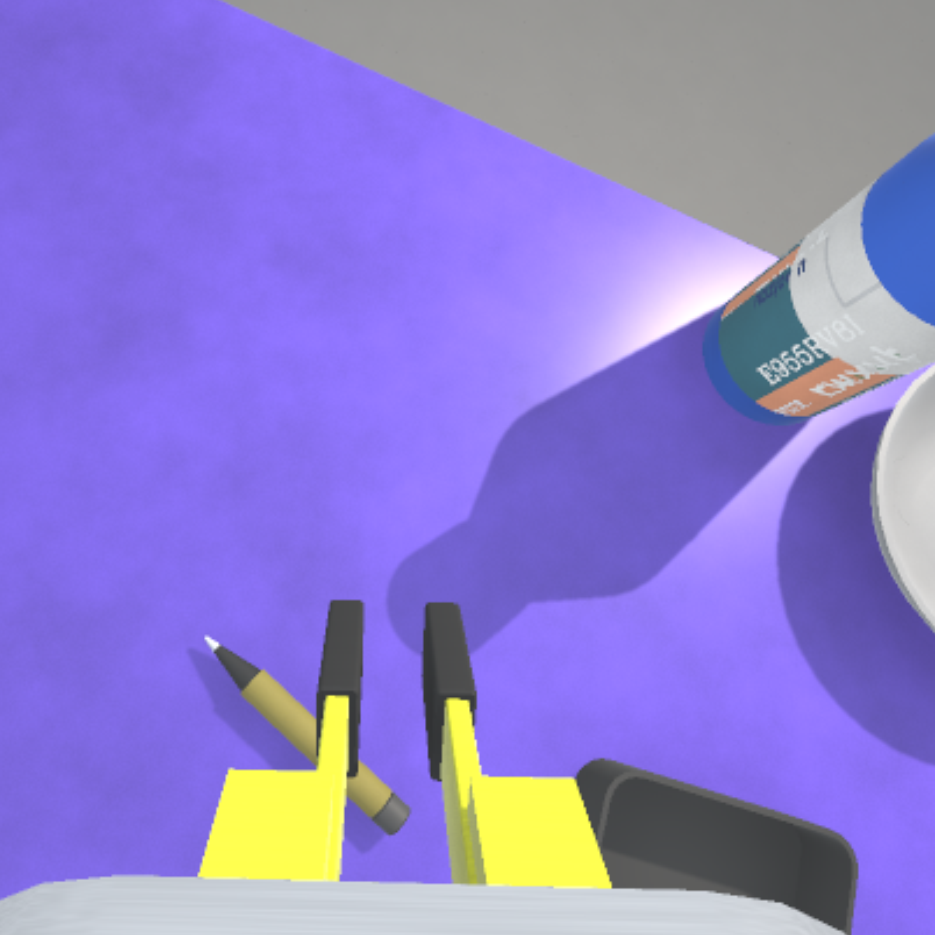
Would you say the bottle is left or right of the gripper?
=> right
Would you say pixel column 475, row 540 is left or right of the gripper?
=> right
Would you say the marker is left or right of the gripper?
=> left
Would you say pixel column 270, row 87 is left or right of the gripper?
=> left
